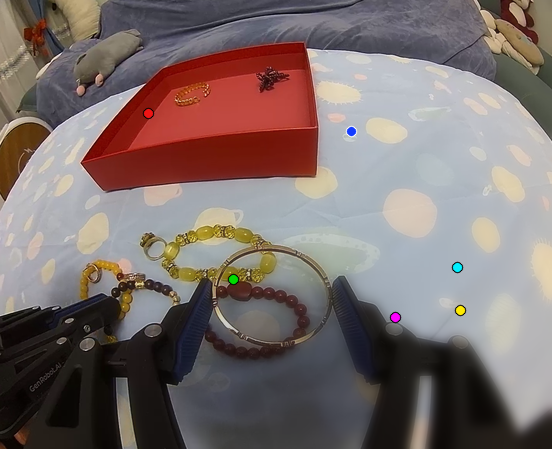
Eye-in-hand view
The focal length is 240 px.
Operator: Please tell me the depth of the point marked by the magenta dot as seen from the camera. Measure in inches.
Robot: 5.1 in
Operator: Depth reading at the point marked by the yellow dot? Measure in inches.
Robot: 4.8 in
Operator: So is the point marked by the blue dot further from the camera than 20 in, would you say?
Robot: no
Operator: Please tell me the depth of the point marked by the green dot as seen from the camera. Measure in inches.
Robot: 6.2 in
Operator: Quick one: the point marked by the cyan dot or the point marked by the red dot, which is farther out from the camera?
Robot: the point marked by the red dot
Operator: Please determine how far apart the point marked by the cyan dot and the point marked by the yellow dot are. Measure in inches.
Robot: 1.3 in
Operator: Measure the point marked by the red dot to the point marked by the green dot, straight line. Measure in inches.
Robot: 11.6 in
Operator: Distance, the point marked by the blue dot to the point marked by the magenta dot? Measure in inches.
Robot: 7.1 in
